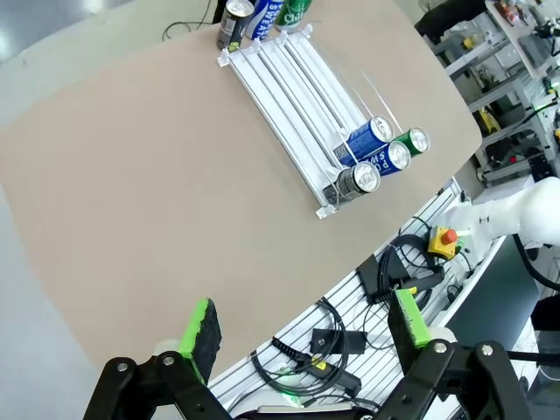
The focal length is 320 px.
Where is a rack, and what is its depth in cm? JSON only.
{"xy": [311, 114], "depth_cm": 62.8}
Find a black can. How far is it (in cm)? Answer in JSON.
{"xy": [360, 179], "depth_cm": 50.1}
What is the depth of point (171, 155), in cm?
52.3
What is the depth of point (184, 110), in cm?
54.3
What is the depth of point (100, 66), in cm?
130.5
